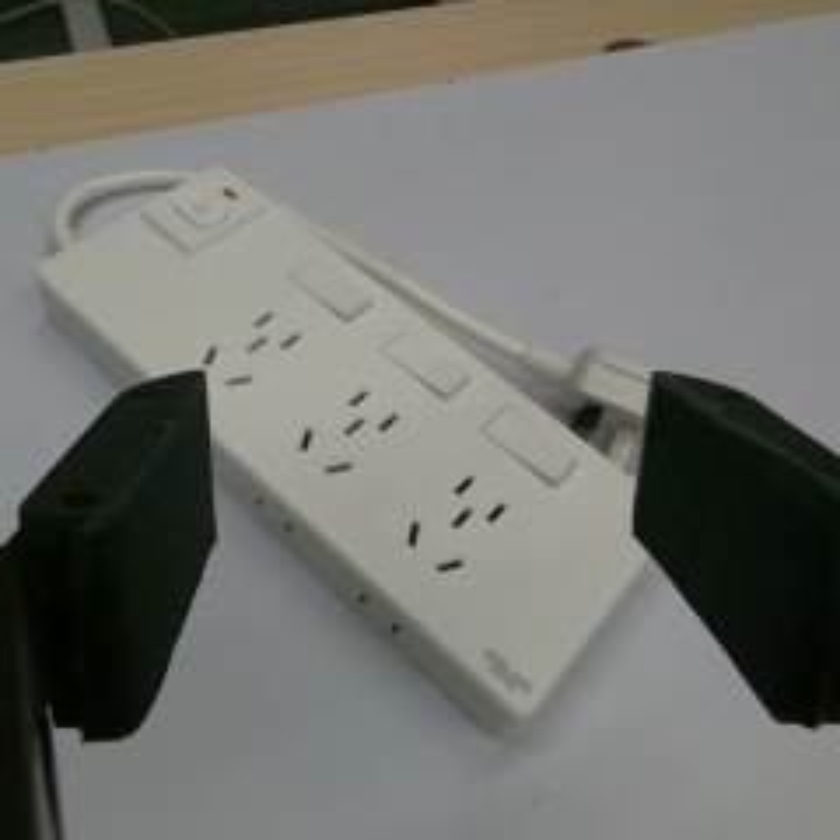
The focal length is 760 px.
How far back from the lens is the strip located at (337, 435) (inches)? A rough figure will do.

9

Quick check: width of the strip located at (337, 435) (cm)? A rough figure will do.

9

